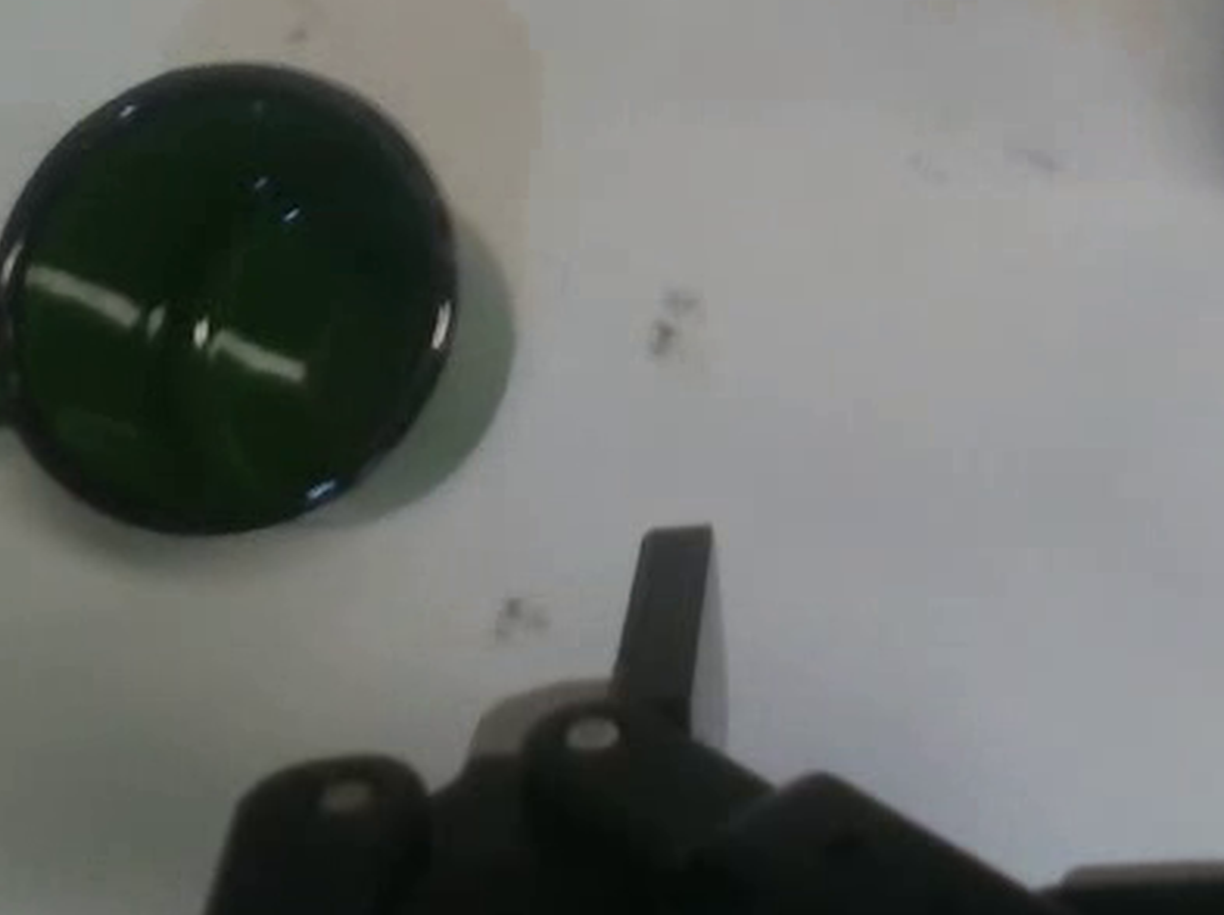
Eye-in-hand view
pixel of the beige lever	Not in view
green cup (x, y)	(219, 297)
